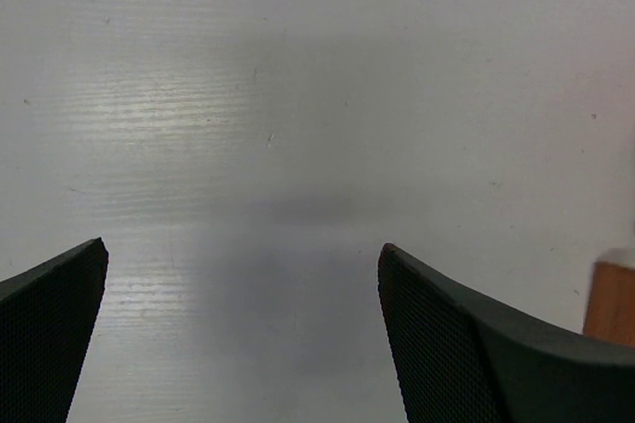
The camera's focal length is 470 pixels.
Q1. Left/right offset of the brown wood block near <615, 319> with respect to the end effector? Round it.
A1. Right by 9 inches

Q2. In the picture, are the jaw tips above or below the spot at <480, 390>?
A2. Above

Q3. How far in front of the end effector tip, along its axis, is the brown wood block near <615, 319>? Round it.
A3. 2 inches

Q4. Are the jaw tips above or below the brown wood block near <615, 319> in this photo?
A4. Above

